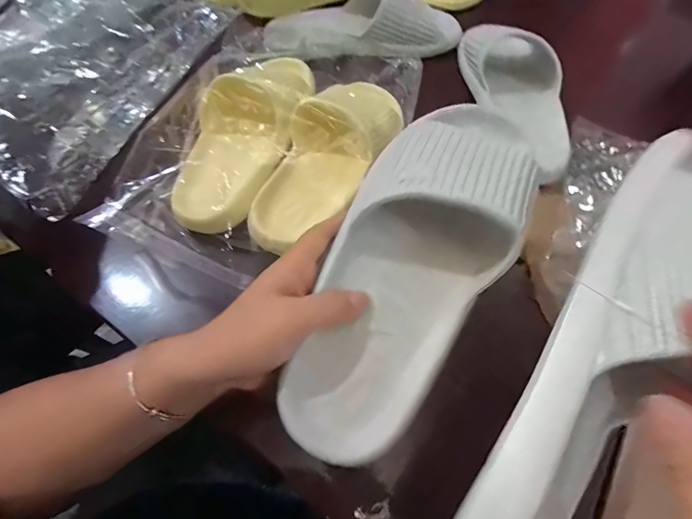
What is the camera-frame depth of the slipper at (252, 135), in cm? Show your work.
Edge pixels: (280, 57), (199, 232)
Actual size across the line of sight ≈ 19.5 cm
Size in the image = √((280 - 199)² + (232 - 57)²) = 193 px
Focal length ≈ 370 px
Depth = focal length · actual size / size in the image = 370 · 19.5 / 193 = 37.4 cm
